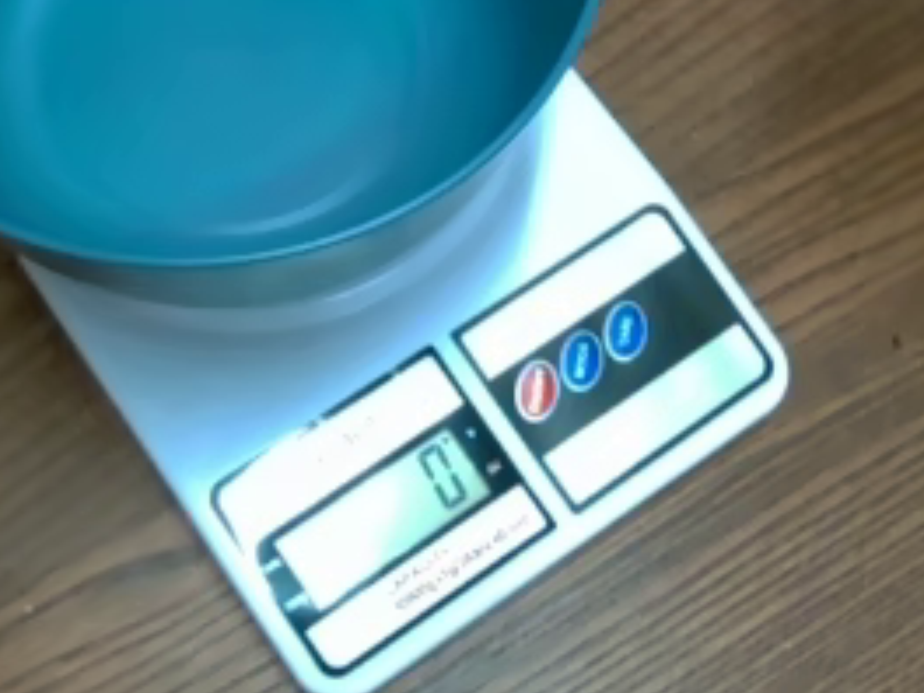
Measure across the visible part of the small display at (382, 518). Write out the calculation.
Actual span ≈ 5.2 cm
Endpoints: (297, 576), (471, 459)
Span in the image = √((471 - 297)² + (576 - 459)²) = 210 px
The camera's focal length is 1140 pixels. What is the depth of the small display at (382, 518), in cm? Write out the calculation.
Depth = focal length · actual span / span in the image = 1140 · 5.2 / 210 = 28.2 cm
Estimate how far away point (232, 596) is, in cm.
29.2
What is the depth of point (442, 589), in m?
0.28
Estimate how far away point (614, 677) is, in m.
0.29
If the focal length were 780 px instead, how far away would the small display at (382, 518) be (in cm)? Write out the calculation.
Depth = focal length · actual span / span in the image = 780 · 5.2 / 210 = 19.3 cm
